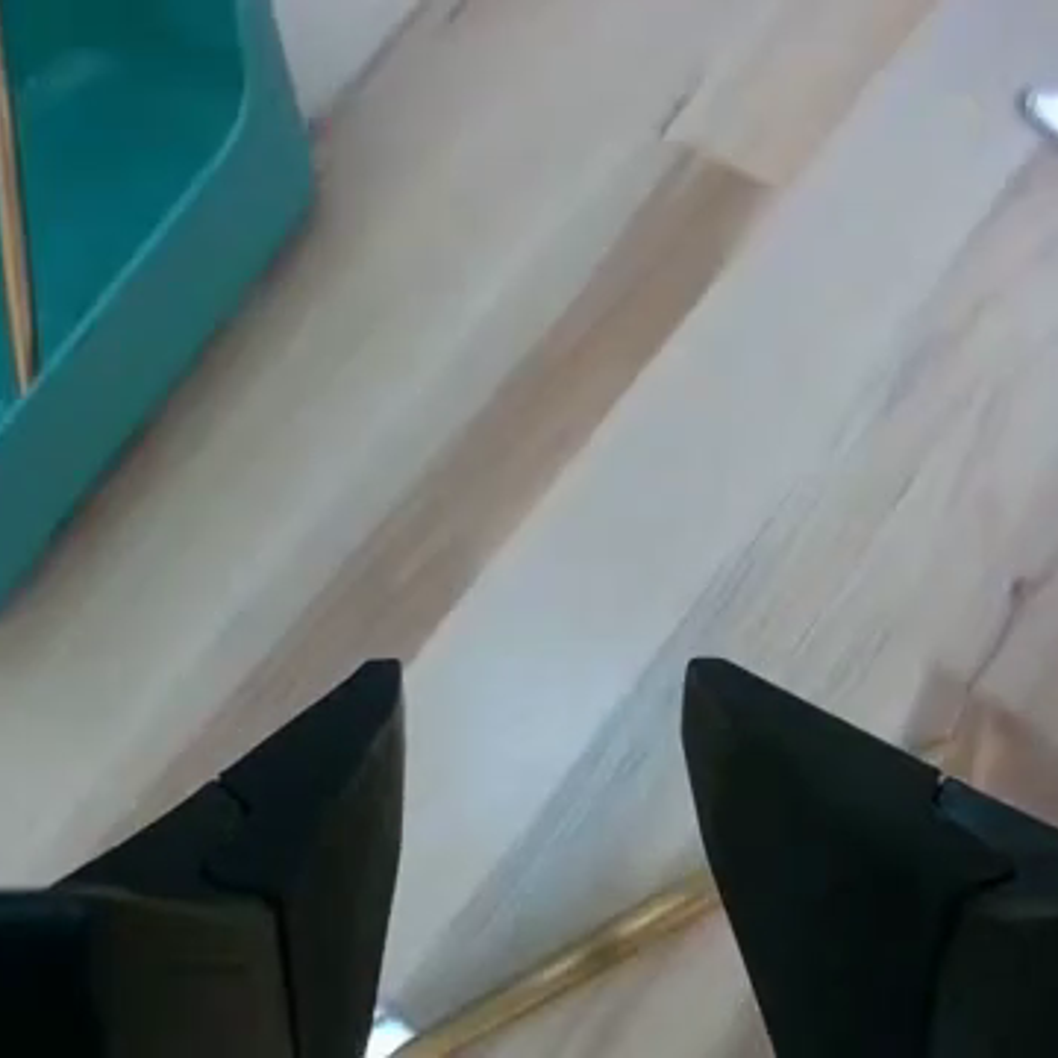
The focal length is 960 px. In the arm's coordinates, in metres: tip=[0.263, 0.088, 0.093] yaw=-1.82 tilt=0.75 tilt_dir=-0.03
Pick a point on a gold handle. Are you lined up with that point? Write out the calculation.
Gold handle: pixel (603, 950)
Spot straight below the gripper: (602, 801)
Offset right in the image ≈ -0.001 m
Offset up in the image ≈ -0.029 m
Image right, in the arm's axes = (cos(yaw), sin(yaw)) = (cos(-1.82), sin(-1.82)) = (-0.247, -0.969)
Image up, in the arm's axes = (-sin(yaw), cos(yaw)) = (0.969, -0.247)
Move = offset right × image right + offset up × image up = -0.001 × (-0.247, -0.969) + (-0.029) × (0.969, -0.247) = (-0.028, 0.008) m
Goal = tip + move = (0.263, 0.088) + (-0.028, 0.008) = (0.235, 0.096) m
Length of the move = √((-0.028)² + 0.008²) = 0.029 m
Lined up (within 0.02 m)? 0.029 ≥ 0.02, so no
